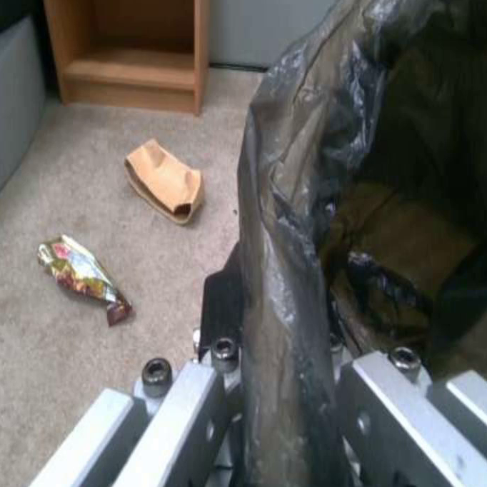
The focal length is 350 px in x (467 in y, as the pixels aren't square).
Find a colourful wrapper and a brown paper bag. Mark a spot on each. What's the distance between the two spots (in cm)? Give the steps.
Colourful wrapper: pixel (66, 259), depth ≈ 59.8 cm
Brown paper bag: pixel (166, 183), depth ≈ 73.1 cm
Difference across the image ≈ 18.8 cm
Depth difference = 73.1 − 59.8 = 13.3 cm
Distance = √(difference across the image² + depth difference²) = √(18.8² + 13.3²) = 23.0 cm
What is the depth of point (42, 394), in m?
0.477
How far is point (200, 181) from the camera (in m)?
0.702
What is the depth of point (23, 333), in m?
0.533
